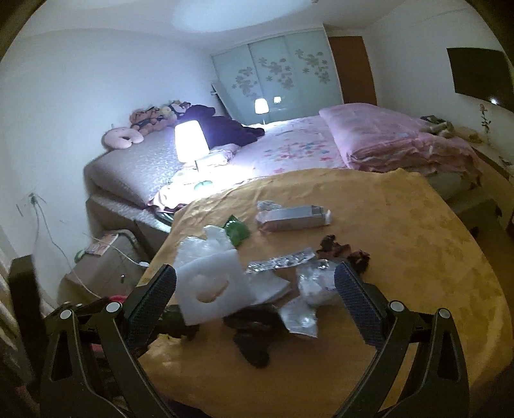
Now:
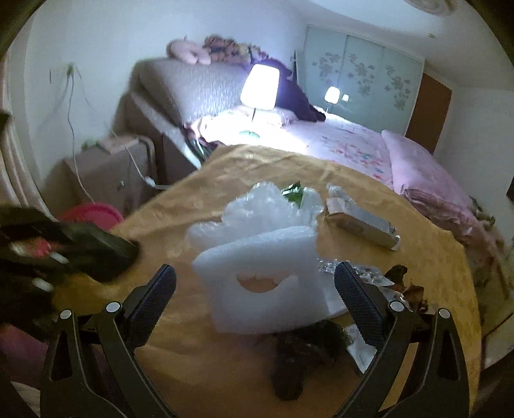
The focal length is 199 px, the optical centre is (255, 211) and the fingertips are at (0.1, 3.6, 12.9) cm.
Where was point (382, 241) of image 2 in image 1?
[312, 223]
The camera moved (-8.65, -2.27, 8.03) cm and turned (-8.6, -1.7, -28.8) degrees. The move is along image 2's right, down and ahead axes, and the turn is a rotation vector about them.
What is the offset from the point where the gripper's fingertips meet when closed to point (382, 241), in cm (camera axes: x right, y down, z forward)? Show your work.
Same point in image 1: (312, 223)
Lens distortion: too large to triangulate
Estimated depth ≈ 23.7 cm
Right of the camera ≈ 17.9 cm
Down from the camera ≈ 4.2 cm
Offset = (right, down, depth) − fingertips = (17.9, 4.2, 23.7) − (0.1, 3.6, 12.9) = (17.8, 0.6, 10.8) cm
Between the fingers? no
